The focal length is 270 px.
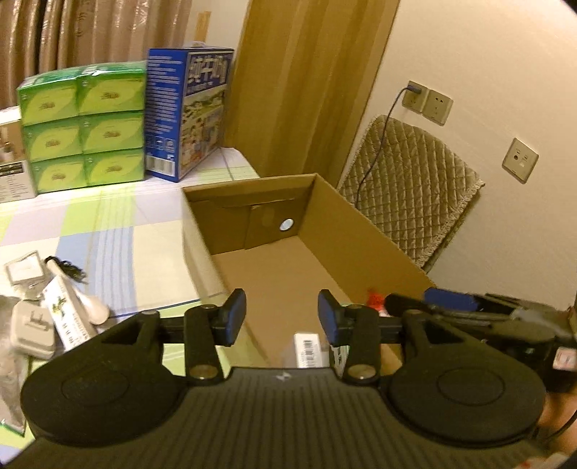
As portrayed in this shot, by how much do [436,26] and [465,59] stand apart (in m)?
0.152

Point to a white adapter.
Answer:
(32,324)

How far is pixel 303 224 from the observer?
1.557 feet

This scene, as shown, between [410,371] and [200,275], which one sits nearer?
[410,371]

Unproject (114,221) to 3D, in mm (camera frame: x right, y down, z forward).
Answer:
(-302, -13, 412)

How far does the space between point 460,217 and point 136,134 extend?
32.43 inches

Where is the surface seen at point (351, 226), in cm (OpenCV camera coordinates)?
(9.6, -0.4, 37.5)

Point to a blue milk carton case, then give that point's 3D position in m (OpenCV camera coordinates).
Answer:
(188, 112), at (-0.188, -0.230, 0.472)

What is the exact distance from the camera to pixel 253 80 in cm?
62.5

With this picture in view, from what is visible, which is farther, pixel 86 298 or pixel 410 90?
pixel 410 90

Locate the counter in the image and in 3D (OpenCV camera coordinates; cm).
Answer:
(119, 231), at (-28.0, 0.4, 40.0)

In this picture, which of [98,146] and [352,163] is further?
[352,163]

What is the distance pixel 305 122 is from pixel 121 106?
559 millimetres

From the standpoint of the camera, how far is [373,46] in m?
0.708

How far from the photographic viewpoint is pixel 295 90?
27.75 inches

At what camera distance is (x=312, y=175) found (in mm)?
411

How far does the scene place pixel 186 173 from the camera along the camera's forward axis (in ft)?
1.880

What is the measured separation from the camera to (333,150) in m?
0.945

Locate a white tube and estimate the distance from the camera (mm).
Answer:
(68, 318), 232 mm

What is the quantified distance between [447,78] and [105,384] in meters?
0.891

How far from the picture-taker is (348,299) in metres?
0.403
